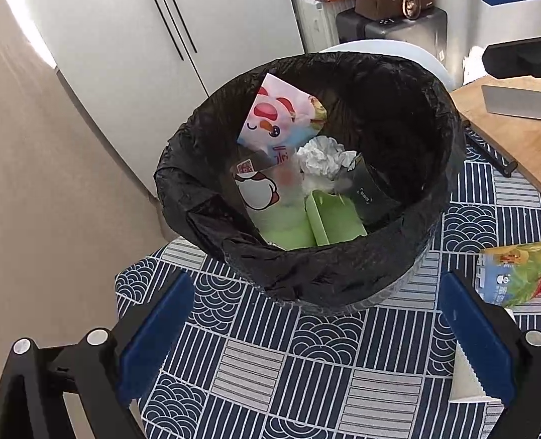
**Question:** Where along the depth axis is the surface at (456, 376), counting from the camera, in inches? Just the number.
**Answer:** 8.8

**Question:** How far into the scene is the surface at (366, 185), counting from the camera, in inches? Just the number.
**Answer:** 12.0

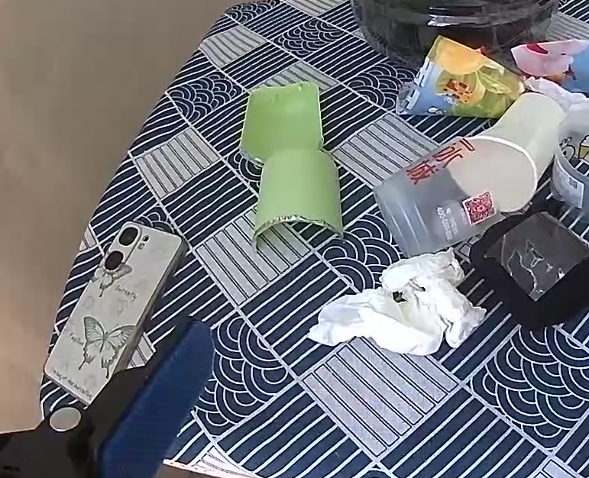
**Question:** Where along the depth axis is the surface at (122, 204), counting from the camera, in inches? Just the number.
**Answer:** 17.8

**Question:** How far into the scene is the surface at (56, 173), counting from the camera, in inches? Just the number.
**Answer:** 24.0

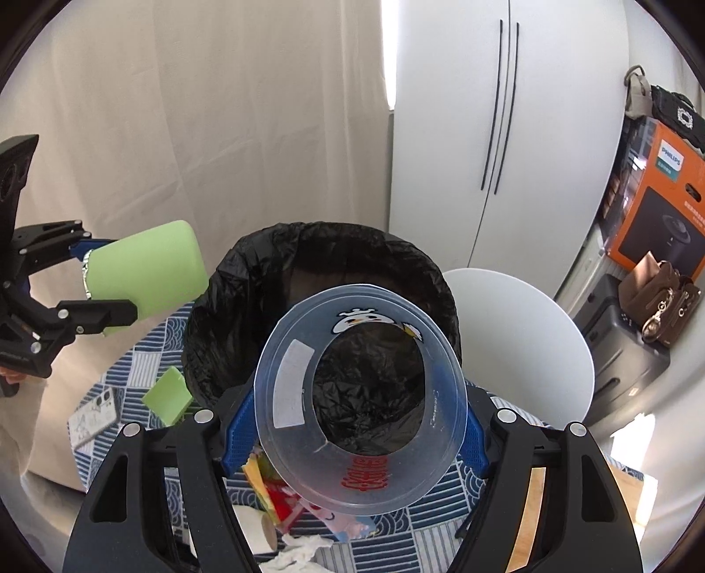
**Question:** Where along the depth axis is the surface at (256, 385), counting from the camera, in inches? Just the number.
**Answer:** 3.5

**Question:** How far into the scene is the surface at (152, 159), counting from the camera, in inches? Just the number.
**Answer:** 16.9

